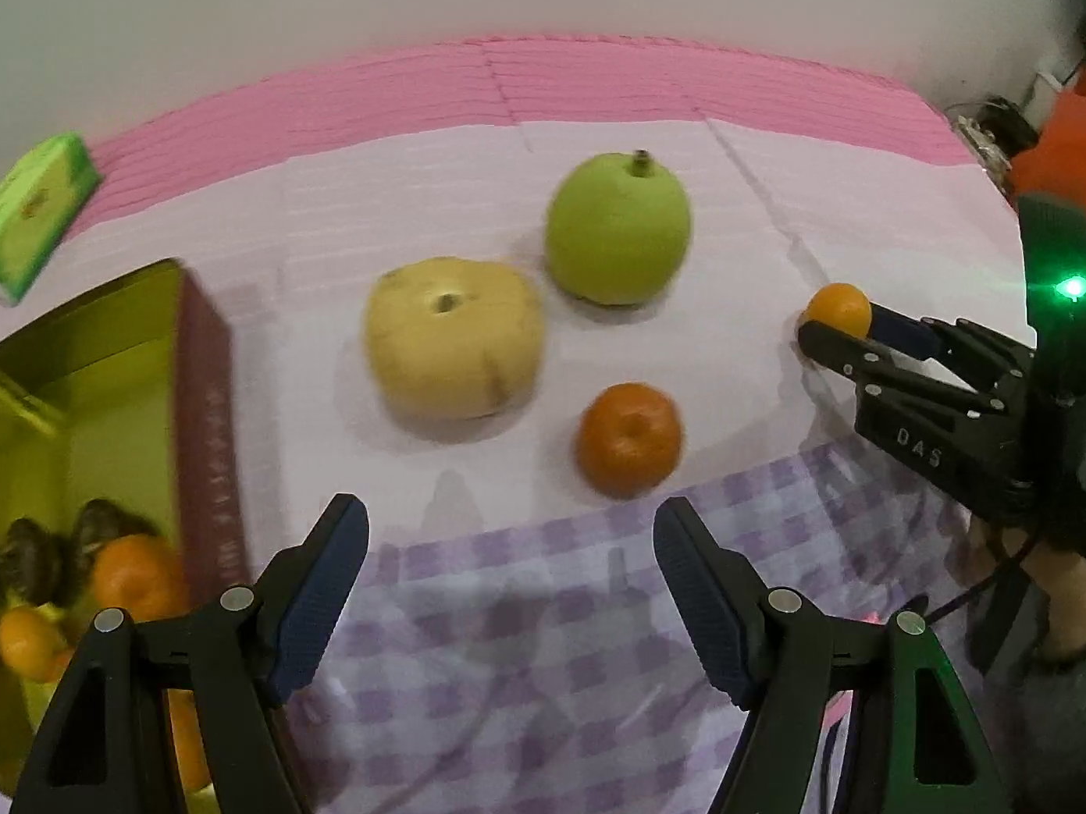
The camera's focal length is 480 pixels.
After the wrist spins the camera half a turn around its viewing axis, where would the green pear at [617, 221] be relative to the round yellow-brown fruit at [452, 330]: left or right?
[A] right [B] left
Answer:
[B] left
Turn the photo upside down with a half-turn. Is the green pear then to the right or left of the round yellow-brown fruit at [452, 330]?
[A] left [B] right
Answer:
[A] left
